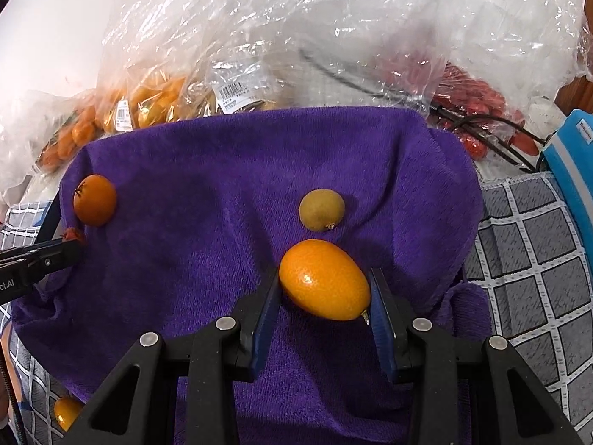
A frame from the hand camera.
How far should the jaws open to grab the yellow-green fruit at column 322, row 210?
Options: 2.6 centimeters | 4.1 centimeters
2.6 centimeters
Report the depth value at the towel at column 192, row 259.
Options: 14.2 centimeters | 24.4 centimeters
14.2 centimeters
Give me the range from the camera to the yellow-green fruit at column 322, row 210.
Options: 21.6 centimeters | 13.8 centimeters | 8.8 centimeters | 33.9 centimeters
13.8 centimeters
